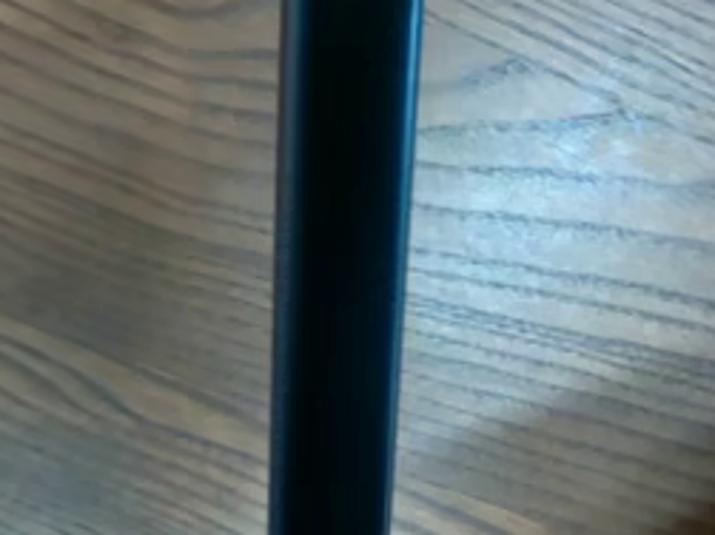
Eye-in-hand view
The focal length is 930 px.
depth to the surface at column 662, row 212: 27.2 centimeters
the surface at column 488, row 351 distance from the surface at column 309, row 502: 21.0 centimeters
camera range to the surface at column 89, row 291: 26.1 centimeters
the surface at column 488, row 351 camera range: 27.2 centimeters
further back: the surface at column 428, row 257 or the surface at column 309, row 502: the surface at column 428, row 257
distance camera to the surface at column 474, row 41: 26.4 centimeters
